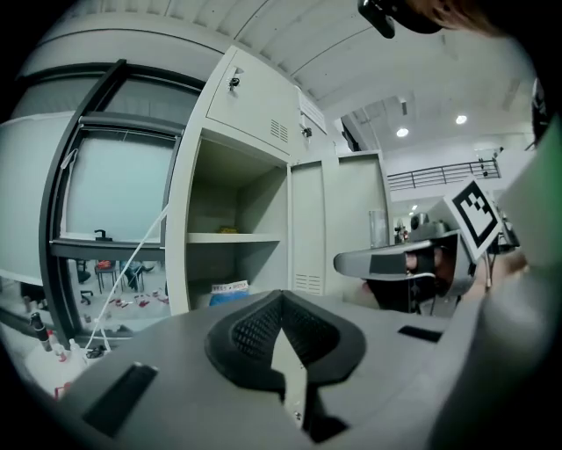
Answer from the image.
The camera is separated from the spot at pixel column 169, row 195 by eighteen centimetres.
The camera is separated from the spot at pixel column 359, row 173 by twenty-nine centimetres.
The camera is separated from the spot at pixel column 180, row 173 by nineteen centimetres.
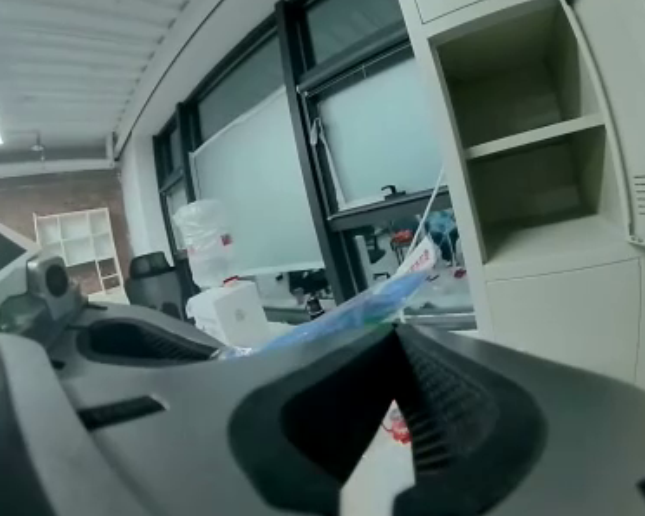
The camera is separated from the spot at pixel column 302, row 115 by one hundred forty-four centimetres.
The camera is separated from the spot at pixel column 210, row 260 by one hundred forty-seven centimetres.
The camera is separated from the spot at pixel column 273, row 149 by one hundred seventy-eight centimetres.
